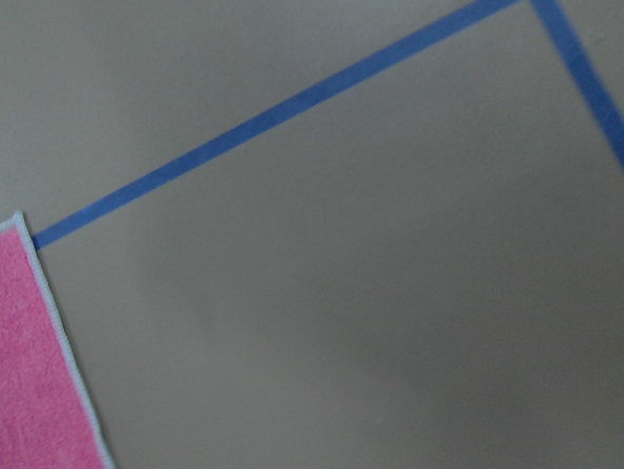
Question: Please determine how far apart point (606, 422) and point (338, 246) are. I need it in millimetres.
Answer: Straight line: 142 mm.

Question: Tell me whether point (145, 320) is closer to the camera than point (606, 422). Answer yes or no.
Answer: no

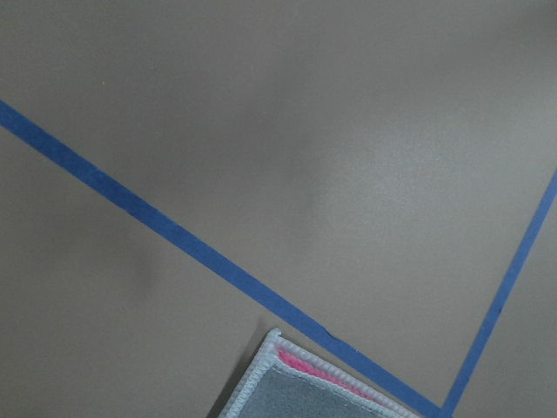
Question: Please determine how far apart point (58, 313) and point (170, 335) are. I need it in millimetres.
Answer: Straight line: 55 mm.

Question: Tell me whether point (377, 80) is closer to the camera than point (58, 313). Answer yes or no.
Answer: no

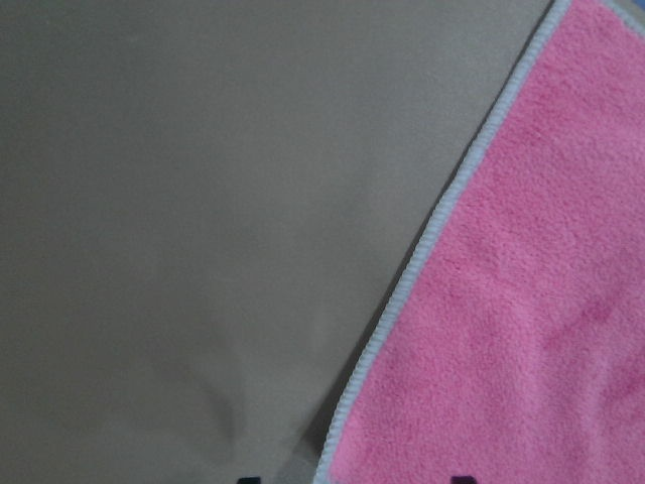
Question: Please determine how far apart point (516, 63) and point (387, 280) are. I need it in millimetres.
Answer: Straight line: 108 mm.

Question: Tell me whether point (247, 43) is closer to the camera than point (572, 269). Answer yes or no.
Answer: yes

